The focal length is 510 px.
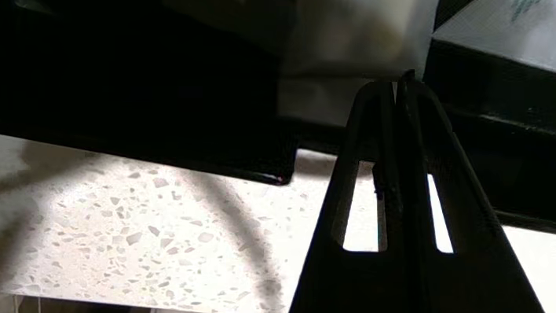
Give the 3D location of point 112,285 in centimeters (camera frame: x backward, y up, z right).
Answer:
(-21.9, -5.1, -6.5)

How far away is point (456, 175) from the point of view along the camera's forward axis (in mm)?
98

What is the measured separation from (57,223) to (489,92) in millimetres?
158

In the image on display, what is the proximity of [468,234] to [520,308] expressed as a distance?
0.056 ft

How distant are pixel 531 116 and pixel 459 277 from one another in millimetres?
102

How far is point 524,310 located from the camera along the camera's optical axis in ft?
0.238

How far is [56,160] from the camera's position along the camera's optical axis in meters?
0.179

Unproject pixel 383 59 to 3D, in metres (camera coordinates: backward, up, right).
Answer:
(-0.124, 0.024, 0.026)

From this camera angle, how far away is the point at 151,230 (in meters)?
0.199

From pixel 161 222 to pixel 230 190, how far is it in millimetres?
30

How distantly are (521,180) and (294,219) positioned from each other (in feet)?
0.277

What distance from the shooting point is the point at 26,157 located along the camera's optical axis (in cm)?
17.9

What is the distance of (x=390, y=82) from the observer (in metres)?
0.125

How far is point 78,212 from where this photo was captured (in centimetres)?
19.4

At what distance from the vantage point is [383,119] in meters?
0.113

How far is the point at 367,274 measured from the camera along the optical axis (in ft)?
0.271

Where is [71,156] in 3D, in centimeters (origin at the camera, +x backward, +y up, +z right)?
(-17.8, 0.0, -6.7)

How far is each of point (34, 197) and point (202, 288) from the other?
0.238 feet
